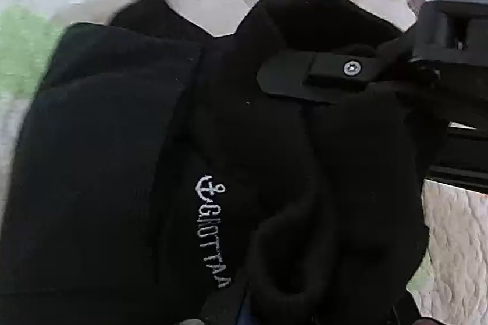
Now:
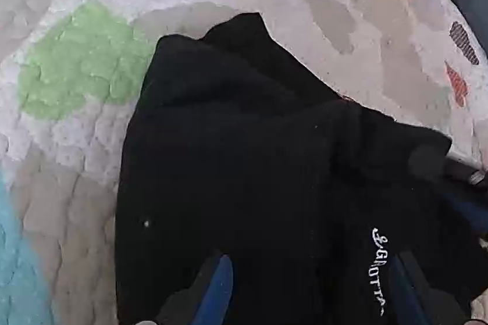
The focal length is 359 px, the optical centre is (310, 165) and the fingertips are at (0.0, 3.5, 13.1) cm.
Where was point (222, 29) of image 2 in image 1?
[129, 12]
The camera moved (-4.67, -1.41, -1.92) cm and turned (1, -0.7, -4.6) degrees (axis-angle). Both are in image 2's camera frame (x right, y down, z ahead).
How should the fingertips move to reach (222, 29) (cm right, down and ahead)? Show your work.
In image 1: (129, 12)
Lens distortion: too large to triangulate
Depth by eye: about 19.9 cm
Right of the camera: about -5.3 cm
Down from the camera: about -8.1 cm
From the fingertips = (right, down, depth) - fingertips = (-5.3, -8.1, 19.9) - (0.0, 3.5, 13.1) = (-5.3, -11.6, 6.8) cm
Between the fingers? no
